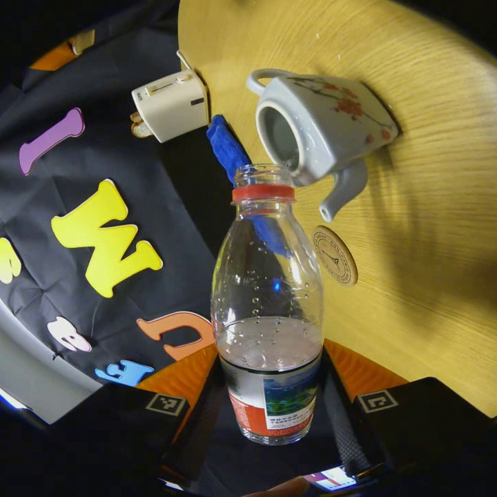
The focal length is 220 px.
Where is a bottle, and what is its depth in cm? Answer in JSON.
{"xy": [267, 295], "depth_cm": 8.9}
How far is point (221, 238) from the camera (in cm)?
62.3
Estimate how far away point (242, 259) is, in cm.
9.3
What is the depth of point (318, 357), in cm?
10.1
